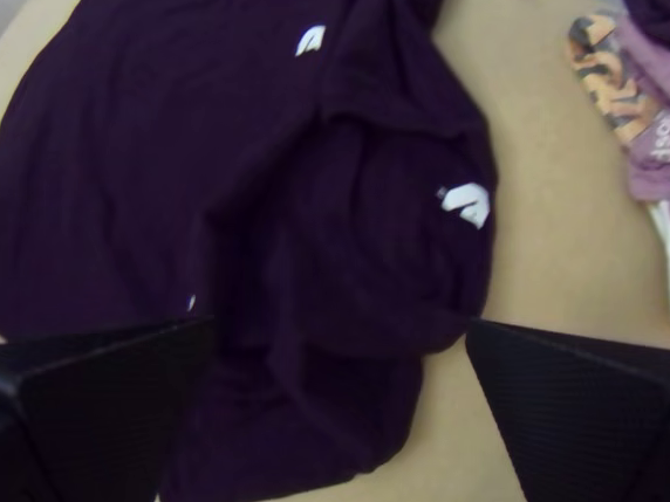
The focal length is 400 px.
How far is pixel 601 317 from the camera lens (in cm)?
25.1

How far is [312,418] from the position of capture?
0.821 ft

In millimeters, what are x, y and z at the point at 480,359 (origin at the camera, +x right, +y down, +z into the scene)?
(39, 30, 100)

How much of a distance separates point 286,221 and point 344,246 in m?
0.047

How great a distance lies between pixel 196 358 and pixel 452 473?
0.222m

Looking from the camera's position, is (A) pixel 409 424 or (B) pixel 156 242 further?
(B) pixel 156 242

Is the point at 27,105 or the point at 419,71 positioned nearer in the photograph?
the point at 419,71

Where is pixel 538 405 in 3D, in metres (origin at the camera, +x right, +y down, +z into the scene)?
(0.042, 0.033, 0.072)

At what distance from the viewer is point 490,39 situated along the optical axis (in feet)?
1.089

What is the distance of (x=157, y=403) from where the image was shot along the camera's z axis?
78 millimetres

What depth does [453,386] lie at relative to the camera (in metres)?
0.256

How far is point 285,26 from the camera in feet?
1.148

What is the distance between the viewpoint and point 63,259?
32.3 cm

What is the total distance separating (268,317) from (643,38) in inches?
14.33

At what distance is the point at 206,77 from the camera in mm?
353

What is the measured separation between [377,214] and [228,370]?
154 millimetres

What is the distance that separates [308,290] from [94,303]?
0.650 ft

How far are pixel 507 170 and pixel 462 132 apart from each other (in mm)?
49

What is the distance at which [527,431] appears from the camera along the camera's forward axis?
7.6cm

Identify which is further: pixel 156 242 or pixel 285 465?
pixel 156 242

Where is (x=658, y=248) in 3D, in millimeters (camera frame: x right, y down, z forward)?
(269, 3, 256)

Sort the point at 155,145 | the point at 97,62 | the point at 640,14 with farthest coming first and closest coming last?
the point at 97,62 > the point at 155,145 > the point at 640,14

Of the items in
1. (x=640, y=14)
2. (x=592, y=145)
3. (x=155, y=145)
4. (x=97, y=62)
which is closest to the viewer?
(x=640, y=14)
